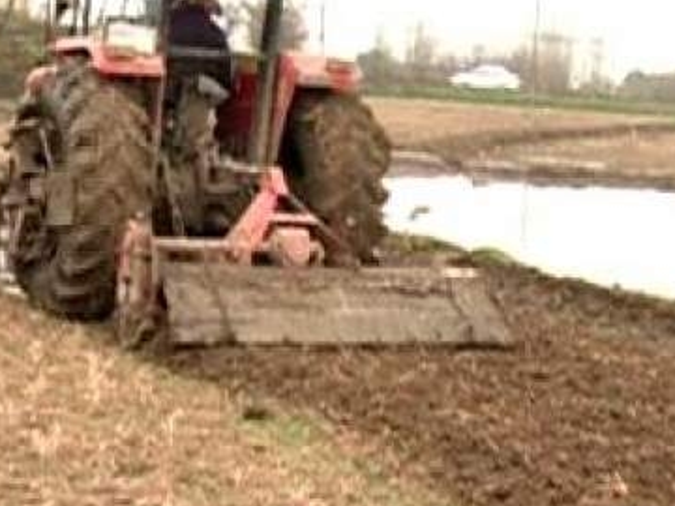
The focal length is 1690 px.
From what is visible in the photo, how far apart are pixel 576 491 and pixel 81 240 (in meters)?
3.71

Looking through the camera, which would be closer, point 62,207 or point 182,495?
point 182,495

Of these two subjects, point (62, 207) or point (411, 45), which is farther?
point (411, 45)

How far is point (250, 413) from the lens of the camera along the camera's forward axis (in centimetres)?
703

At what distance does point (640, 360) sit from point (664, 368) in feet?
0.66

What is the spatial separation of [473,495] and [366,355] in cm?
213

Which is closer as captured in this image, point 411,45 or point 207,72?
point 207,72

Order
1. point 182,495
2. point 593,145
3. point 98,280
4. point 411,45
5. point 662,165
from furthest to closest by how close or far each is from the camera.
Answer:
point 411,45 > point 593,145 > point 662,165 > point 98,280 > point 182,495

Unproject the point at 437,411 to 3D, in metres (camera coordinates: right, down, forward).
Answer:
(0.41, 0.65, 7.00)

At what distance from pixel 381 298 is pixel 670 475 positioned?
2608 mm

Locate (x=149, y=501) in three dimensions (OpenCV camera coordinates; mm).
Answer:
(-627, 825, 5642)

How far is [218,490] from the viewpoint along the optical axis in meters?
5.84

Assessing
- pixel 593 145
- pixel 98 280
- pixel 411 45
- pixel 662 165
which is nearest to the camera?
pixel 98 280

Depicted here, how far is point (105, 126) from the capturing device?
29.0 ft

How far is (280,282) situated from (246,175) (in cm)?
140

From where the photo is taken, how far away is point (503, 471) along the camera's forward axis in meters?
6.21

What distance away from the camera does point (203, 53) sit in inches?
392

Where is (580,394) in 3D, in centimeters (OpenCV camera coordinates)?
(107, 62, 750)

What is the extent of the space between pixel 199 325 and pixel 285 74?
2326 millimetres

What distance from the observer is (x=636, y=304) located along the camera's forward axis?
11.1 meters

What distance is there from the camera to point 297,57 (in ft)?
32.6

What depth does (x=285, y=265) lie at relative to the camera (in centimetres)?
883

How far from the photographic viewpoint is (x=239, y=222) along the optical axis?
30.3ft
